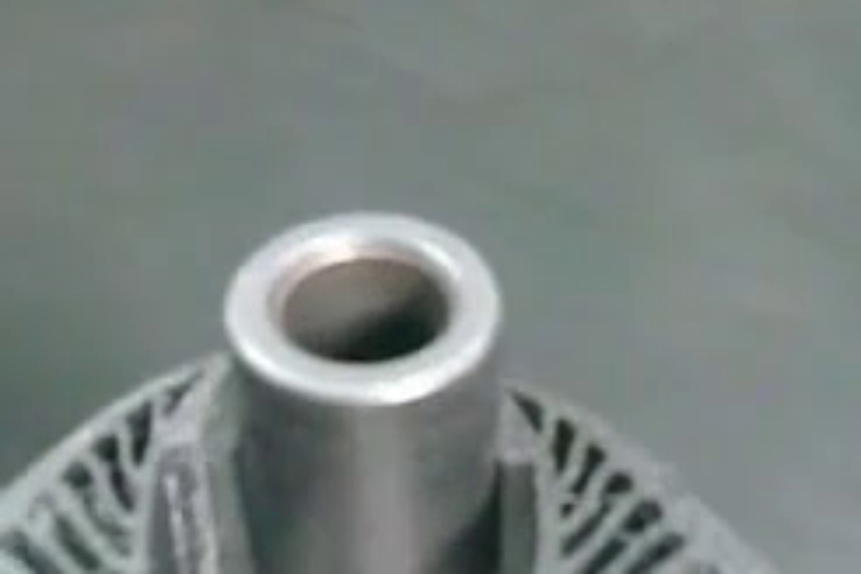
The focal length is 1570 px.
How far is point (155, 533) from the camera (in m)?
0.11
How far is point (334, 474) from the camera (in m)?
0.11
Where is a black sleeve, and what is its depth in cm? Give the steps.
Position in the image: (362, 516)
Endpoints: (240, 471), (499, 462)
Apparent size = √((499 − 240)² + (471 − 462)²) = 259 px
Real size ≈ 1.9 cm
Depth = focal length × real size ÷ apparent size = 1570 × 1.9 ÷ 259 = 11.5 cm
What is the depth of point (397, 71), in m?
0.24
